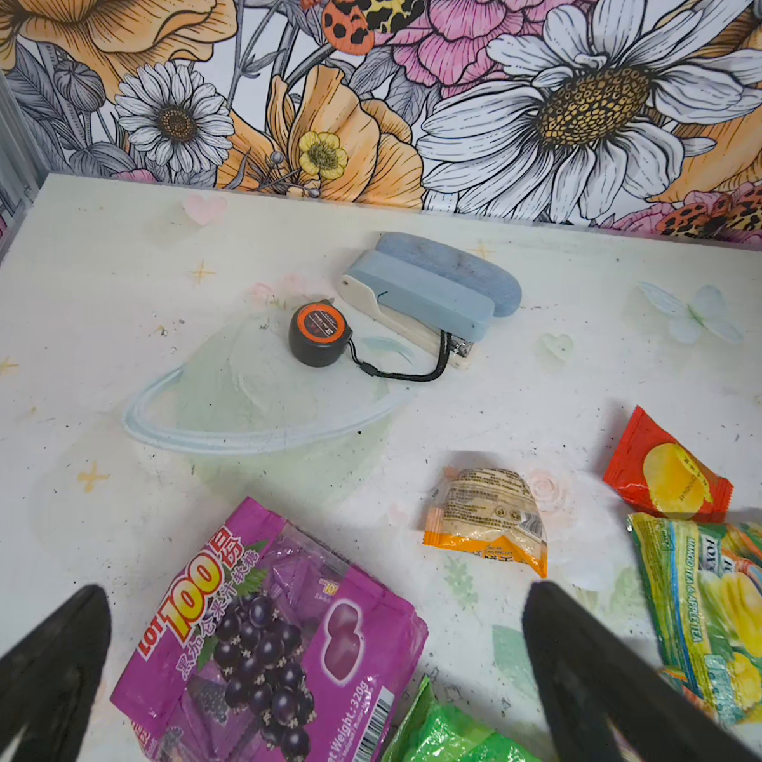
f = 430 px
Prompt: For the fingertips to meet the purple packet @ [273, 653], what sideways, vertical and forward/back shift is required?
Response: Left 2.5cm, down 15.6cm, forward 8.8cm.

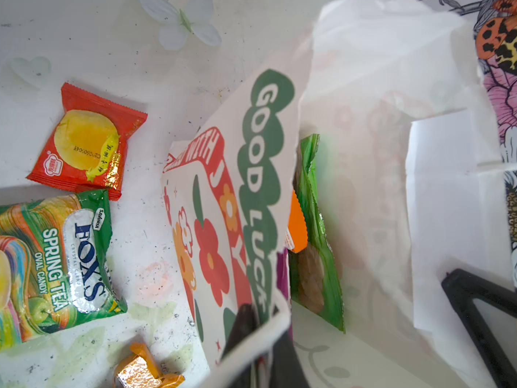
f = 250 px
Prompt: For the fingertips to meet the red-and-yellow packet @ [88, 142], what sideways, vertical and forward/back shift is required?
Response: Left 18.1cm, up 0.2cm, forward 19.1cm.

